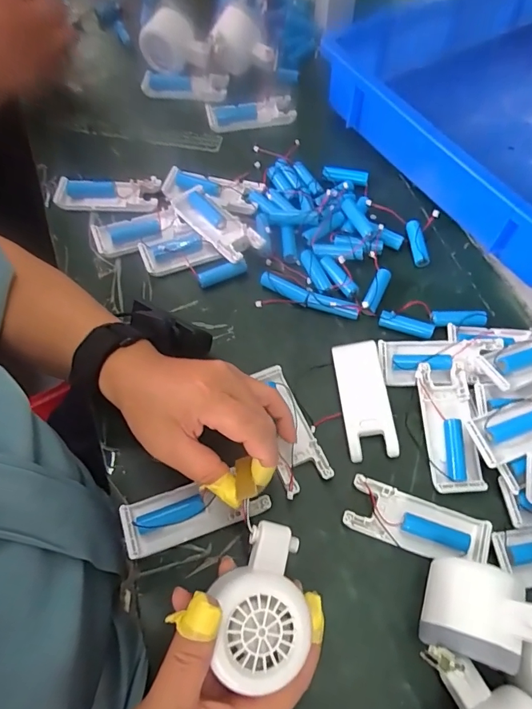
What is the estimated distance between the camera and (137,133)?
556 mm

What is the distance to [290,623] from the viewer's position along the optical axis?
226 millimetres

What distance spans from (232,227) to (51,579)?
339 mm

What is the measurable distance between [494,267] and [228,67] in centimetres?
41.4

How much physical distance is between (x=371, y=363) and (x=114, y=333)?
0.690 ft

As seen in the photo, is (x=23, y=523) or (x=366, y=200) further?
(x=366, y=200)

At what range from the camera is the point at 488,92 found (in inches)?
22.07

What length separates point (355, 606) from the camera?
0.978 ft

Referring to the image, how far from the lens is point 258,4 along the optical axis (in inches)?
25.04

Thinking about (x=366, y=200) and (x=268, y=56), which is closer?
(x=366, y=200)

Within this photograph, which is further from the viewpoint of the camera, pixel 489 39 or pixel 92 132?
pixel 489 39

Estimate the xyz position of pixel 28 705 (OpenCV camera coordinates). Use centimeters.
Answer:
(-12.9, 19.2, 23.1)

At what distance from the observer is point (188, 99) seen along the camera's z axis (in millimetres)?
584

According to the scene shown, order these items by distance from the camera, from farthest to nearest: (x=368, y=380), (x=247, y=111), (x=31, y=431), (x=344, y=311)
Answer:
(x=247, y=111), (x=344, y=311), (x=368, y=380), (x=31, y=431)

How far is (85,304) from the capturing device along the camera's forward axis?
14.35 inches

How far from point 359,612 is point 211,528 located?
122 millimetres

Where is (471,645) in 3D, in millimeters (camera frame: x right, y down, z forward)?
(120, 170, 237)

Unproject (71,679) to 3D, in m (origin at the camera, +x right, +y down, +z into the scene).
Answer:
(-0.119, 0.201, 0.261)

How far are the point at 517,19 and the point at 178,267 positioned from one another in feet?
1.957

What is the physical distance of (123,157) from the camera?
53.7 cm

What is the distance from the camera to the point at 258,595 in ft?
0.751

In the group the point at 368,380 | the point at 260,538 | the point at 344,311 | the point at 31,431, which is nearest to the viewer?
the point at 260,538

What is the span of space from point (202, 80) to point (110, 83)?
0.126m
